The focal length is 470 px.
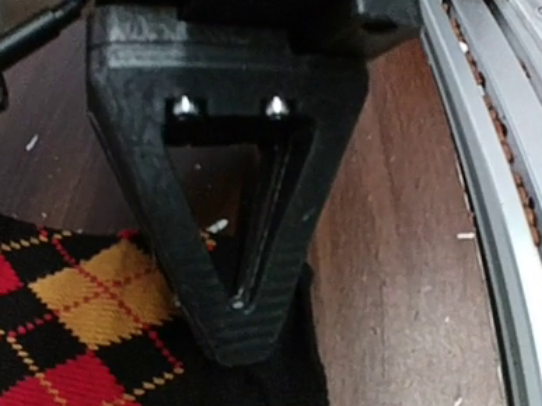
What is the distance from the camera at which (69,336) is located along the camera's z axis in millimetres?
124

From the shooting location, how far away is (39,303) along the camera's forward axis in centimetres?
13.2

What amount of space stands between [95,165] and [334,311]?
0.111 m

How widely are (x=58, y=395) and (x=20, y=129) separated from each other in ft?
0.461

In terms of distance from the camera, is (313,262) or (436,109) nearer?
(313,262)

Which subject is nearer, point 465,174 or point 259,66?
point 259,66

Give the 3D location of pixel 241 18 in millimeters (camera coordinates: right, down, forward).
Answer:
(-7, -40, 97)

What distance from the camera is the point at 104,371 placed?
0.384 ft

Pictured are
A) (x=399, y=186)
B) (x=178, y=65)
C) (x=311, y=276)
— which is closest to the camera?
(x=178, y=65)

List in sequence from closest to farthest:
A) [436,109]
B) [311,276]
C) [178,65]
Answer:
1. [178,65]
2. [311,276]
3. [436,109]

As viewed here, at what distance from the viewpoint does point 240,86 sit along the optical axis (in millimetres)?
100

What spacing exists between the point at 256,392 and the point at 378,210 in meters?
0.077

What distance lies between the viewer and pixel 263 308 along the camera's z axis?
0.112 m

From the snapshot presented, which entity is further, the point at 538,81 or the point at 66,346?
the point at 538,81

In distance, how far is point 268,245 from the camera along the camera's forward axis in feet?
0.365

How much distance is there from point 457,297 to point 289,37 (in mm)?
93

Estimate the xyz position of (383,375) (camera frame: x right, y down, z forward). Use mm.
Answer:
(31, 49, 124)

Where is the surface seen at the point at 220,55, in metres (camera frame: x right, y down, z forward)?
(-0.011, -0.032, 0.097)

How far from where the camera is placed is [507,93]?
0.195m

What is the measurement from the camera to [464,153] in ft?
0.572

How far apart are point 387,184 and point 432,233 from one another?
0.025 m

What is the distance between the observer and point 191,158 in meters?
0.181

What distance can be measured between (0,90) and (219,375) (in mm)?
90
